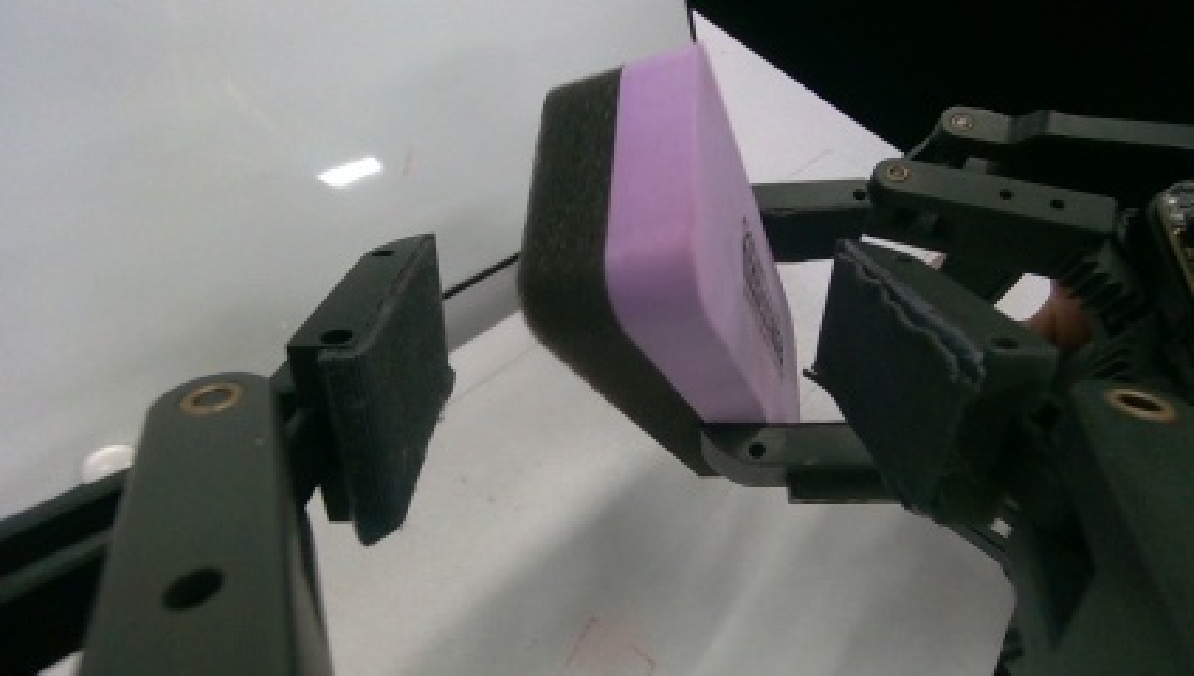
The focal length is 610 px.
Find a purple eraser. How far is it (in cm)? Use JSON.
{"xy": [699, 302], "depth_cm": 8.3}
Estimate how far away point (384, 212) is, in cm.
19.3
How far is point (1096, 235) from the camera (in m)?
0.13
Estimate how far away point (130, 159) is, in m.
0.15
